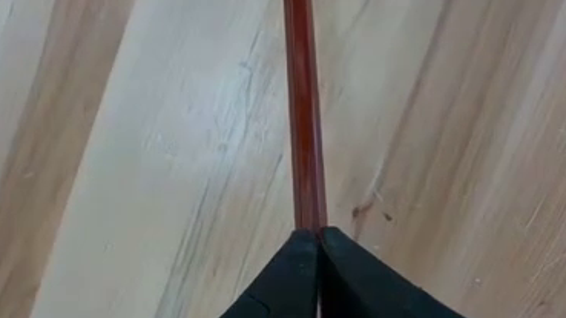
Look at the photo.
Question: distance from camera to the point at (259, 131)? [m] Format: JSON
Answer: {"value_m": 0.167}

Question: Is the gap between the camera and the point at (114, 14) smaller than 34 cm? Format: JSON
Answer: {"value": true}

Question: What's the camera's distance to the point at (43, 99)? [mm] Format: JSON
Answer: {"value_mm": 174}

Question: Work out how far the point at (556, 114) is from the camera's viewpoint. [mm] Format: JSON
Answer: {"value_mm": 159}

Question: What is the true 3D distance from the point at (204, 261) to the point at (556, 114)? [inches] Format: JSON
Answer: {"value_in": 4.9}

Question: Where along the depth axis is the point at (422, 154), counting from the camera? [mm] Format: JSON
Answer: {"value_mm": 163}

